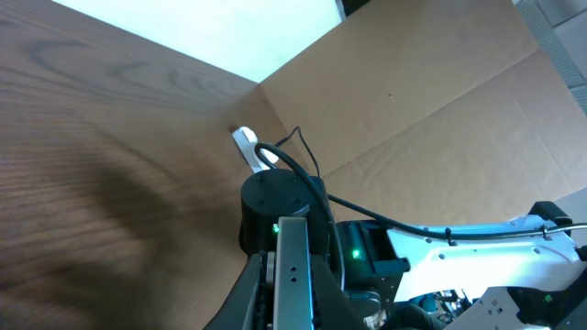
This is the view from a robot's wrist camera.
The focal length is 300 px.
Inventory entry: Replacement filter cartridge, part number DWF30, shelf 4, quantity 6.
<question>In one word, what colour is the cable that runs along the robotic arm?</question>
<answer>Black</answer>
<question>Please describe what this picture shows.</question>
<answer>The picture shows a robotic arm with a cable running along it, positioned over a dark brown wooden surface with a small white object and tan cardboard panels nearby.</answer>
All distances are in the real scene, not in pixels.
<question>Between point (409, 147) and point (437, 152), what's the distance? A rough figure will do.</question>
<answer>I'd say 84 mm.</answer>
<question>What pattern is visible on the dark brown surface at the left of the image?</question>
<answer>Wood grain</answer>
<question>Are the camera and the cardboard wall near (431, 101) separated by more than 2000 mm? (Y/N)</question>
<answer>N.</answer>
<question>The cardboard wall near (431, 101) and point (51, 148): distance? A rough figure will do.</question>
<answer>It's about 942 mm.</answer>
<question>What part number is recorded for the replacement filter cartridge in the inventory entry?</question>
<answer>The recorded part number is DWF30.</answer>
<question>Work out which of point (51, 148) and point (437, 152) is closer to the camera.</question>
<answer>Going with point (51, 148).</answer>
